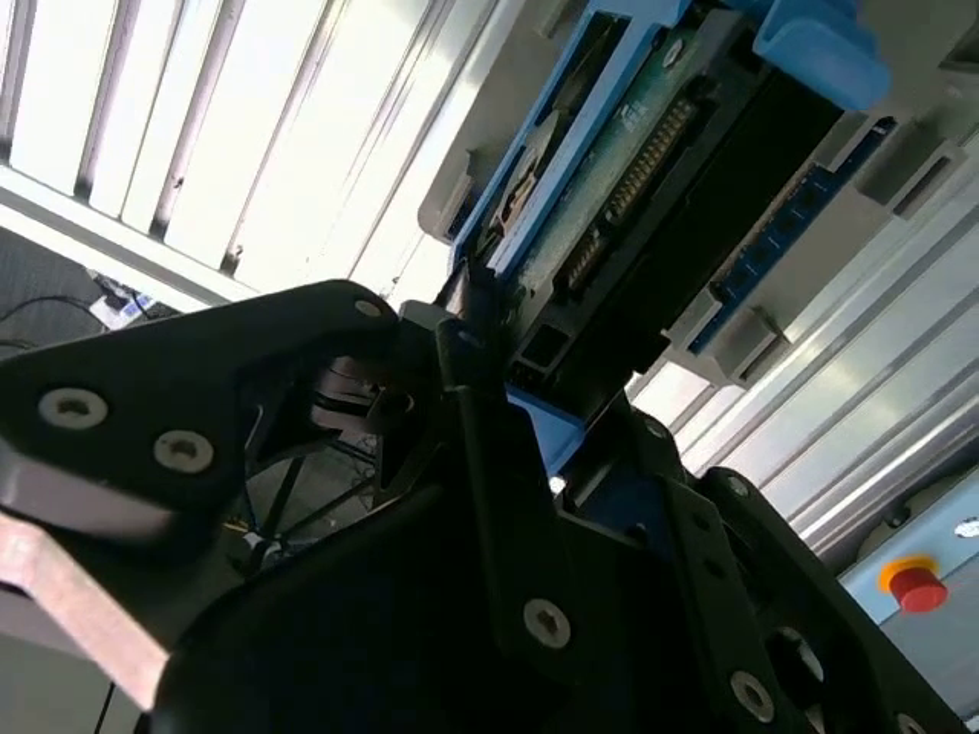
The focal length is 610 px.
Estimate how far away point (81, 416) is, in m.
0.065
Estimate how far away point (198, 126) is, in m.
0.299
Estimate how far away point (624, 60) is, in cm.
12.3
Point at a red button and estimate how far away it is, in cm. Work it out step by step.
Location: (920, 592)
Endpoints: (901, 605), (934, 575)
Size in the image = √((934 − 901)² + (605 − 575)²) = 45 px
Real size ≈ 2.8 cm
Depth = focal length × real size / size in the image = 610 × 2.8 / 45 = 38.0 cm
